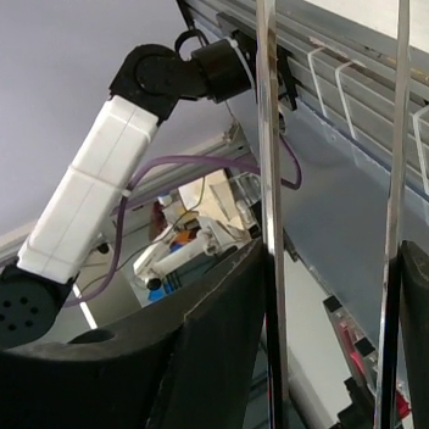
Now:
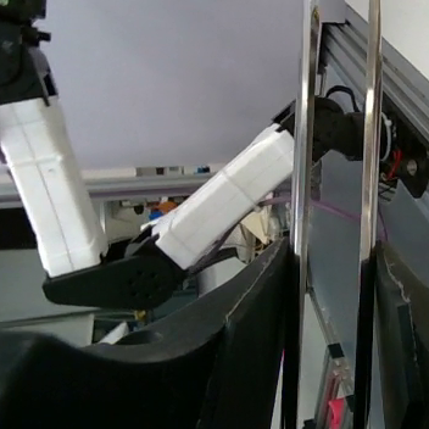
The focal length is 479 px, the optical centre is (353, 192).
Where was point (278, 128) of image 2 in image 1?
[111, 96]
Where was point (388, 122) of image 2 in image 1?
[234, 43]
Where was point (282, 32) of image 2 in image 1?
[129, 7]
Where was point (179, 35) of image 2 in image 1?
[23, 56]
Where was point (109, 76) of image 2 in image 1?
out of view
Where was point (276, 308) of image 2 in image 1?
on the gripper
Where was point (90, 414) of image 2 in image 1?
on the gripper
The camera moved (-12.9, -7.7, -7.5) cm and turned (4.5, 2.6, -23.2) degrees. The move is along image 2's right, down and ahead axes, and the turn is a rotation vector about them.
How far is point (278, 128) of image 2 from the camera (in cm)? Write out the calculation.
In image 1: (111, 96)
Lens distortion: small
Corrected for the turn = (111, 96) rotated by (-4.5, -2.6, 23.2) degrees = (139, 40)
Disparity in x = 139 - 278 = -139 px
Pixels from centre = 139 - 353 = -214 px
Depth = (focal length · move right - pixels from centre · move ahead) / disparity = (479 · (-12.9) - (-214) · (-7.5)) / (-139) = (-6179.1 - 1605) / (-139) = -7784.1 / (-139) = 56.0 cm
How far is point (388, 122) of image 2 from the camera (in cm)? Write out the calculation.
In image 1: (234, 43)
Lens distortion: small
Corrected for the turn = (234, 43) rotated by (-4.5, -2.6, 23.2) degrees = (275, 43)
Disparity in x = 275 - 388 = -113 px
Pixels from centre = 275 - 353 = -78 px
Depth = (focal length · move right - pixels from centre · move ahead) / disparity = (479 · (-12.9) - (-78) · (-7.5)) / (-113) = (-6179.1 - 585) / (-113) = -6764.1 / (-113) = 59.9 cm
